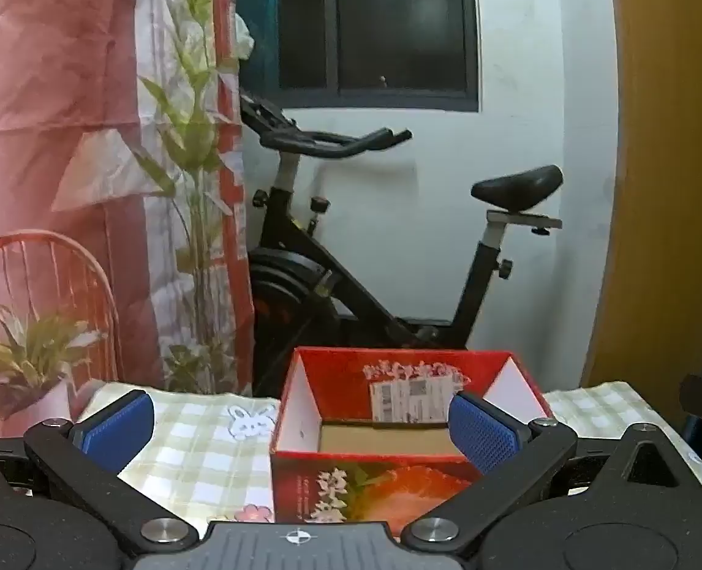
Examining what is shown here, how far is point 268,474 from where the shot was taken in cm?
55.8

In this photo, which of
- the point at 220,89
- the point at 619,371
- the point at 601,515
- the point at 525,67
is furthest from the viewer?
the point at 525,67

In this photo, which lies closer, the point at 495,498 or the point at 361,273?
the point at 495,498

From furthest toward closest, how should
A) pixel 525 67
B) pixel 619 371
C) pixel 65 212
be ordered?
pixel 525 67
pixel 619 371
pixel 65 212

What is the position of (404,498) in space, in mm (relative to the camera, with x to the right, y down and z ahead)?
(58, 214, 426)

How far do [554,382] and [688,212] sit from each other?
2.447ft

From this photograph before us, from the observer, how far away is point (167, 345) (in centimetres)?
91.4

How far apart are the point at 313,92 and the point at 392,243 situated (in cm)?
62.4

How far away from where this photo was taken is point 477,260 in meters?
1.195

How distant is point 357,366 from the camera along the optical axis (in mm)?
632

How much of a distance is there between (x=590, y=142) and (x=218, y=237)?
1.012 meters

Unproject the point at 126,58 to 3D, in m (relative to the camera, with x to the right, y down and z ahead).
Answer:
(-0.390, -0.410, 0.675)

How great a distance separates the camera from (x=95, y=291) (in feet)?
2.258

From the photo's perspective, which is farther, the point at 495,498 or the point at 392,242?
the point at 392,242

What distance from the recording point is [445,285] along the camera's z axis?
5.021 feet

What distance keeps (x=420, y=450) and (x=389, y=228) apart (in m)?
1.001

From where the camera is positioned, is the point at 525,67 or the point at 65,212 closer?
the point at 65,212

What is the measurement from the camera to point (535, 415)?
1.660 ft

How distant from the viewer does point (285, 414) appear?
1.610ft

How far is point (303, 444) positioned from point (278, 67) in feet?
4.987

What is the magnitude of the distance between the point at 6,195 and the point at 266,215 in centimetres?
84.3

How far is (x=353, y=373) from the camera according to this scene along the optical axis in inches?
25.01

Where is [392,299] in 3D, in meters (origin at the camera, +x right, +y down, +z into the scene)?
(0.143, 0.048, 1.581)
